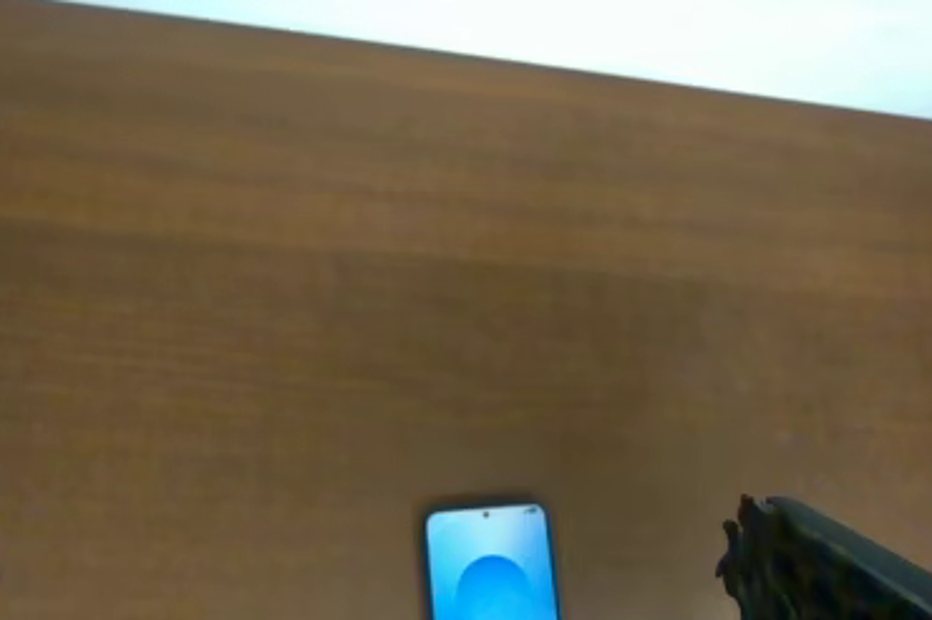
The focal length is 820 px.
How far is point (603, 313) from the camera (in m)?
0.541
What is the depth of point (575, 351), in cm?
52.9
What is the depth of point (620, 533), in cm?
49.8
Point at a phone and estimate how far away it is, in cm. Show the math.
Pixel: (489, 560)
Edges: (432, 607), (555, 598)
Size in pixels = √((555 − 432)² + (607 − 598)²) = 123 px
Real size ≈ 7.3 cm
Distance = focal length × real size / size in pixels = 820 × 7.3 / 123 = 48.7 cm
